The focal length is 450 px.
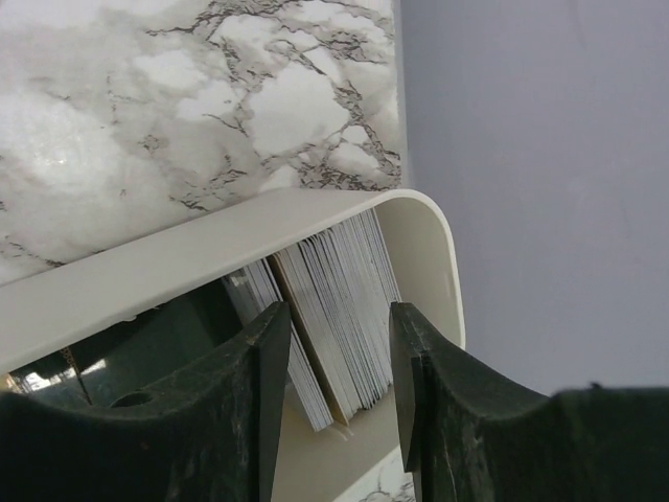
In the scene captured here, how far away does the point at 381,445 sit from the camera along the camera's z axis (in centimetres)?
18.3

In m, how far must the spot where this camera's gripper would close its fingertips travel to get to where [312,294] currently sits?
0.027

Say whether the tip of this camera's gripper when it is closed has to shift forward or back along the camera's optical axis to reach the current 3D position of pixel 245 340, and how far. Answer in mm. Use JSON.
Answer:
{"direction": "back", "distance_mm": 43}

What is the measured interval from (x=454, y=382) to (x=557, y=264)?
8.48 inches

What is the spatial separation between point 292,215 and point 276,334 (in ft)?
0.175

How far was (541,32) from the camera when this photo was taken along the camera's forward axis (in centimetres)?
23.6

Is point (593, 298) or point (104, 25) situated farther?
point (593, 298)

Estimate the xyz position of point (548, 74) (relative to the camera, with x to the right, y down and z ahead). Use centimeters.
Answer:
(11.6, -9.6, 23.9)

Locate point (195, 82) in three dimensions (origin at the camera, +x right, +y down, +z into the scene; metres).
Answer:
(-0.057, -0.070, 0.191)

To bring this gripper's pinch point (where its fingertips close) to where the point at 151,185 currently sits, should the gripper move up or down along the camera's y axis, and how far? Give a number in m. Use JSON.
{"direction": "up", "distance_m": 0.046}

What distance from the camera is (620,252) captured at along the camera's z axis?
0.764 ft

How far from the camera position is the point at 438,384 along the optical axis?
80 mm

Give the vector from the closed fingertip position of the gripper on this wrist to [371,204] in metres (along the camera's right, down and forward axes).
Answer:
(0.010, -0.035, 0.004)

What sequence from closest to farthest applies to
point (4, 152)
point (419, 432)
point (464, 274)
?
1. point (419, 432)
2. point (4, 152)
3. point (464, 274)

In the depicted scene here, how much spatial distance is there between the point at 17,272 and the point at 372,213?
0.130 meters

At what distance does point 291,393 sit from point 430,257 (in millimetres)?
79

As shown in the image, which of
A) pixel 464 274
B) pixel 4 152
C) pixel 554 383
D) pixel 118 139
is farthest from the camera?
pixel 464 274

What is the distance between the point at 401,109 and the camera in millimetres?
274

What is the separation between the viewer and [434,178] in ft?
1.009

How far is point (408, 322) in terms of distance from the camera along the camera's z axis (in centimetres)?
11.8

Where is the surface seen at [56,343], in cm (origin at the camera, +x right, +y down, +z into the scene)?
(-6.3, 2.1, 10.6)

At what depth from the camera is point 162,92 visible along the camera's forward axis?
0.184 metres

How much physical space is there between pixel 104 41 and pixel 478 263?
0.239m

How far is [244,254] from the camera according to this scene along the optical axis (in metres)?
0.132

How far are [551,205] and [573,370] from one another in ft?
0.335

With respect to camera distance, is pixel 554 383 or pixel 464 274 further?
pixel 464 274

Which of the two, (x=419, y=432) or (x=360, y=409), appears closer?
(x=419, y=432)
